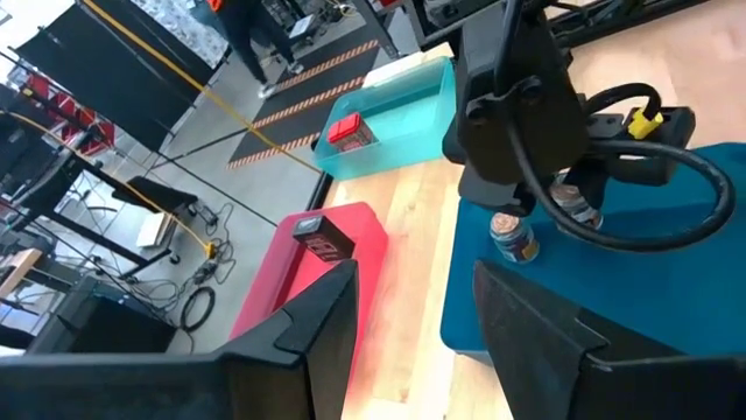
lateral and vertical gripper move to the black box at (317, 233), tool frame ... 9.5 centimetres to the left and 15.4 centimetres down
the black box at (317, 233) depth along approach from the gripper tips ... 39.7 centimetres
